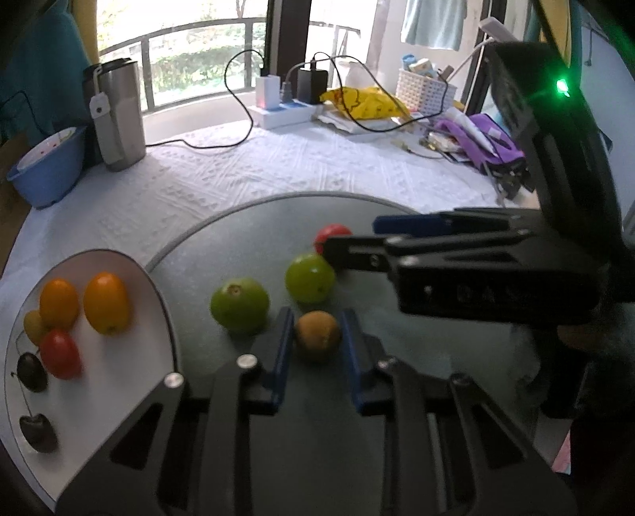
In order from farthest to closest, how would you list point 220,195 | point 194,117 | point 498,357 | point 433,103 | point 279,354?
point 194,117
point 433,103
point 220,195
point 498,357
point 279,354

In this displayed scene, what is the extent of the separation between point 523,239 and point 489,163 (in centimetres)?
33.2

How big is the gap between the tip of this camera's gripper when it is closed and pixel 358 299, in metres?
0.036

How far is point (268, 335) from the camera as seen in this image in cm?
9.9

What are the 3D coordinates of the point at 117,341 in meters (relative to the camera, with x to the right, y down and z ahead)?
(-0.118, 0.051, 0.103)

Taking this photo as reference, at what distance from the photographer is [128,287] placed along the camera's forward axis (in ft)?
0.366

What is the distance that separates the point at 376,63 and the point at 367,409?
94.66 inches

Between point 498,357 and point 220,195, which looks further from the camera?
point 220,195

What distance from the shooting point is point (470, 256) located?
0.069 m

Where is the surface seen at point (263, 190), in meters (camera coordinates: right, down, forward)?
(-0.049, -0.063, 0.224)

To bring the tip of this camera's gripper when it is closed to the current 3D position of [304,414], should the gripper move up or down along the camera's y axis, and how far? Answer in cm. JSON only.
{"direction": "down", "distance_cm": 4.4}

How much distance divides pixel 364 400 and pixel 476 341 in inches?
4.61

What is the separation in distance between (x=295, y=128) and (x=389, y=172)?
6.95 inches

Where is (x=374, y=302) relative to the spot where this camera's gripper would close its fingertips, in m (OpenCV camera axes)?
(0.039, -0.005, 0.019)

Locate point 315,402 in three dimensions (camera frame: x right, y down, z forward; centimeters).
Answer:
(0.1, 7.4, 10.7)

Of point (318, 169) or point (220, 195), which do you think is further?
point (318, 169)

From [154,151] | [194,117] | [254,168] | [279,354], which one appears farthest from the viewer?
[194,117]

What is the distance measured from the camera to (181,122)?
4.412 feet

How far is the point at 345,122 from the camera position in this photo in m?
0.333

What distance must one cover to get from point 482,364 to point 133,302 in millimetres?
220

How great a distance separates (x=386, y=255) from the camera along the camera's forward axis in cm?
10.3

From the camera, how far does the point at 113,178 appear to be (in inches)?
9.16

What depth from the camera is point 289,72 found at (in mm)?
325

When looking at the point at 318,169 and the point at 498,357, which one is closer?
the point at 498,357

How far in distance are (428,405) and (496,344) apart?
117mm

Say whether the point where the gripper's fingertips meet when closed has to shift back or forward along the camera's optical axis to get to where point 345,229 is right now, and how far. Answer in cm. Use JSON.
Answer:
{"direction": "forward", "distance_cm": 2.6}

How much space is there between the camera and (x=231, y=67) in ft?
4.429
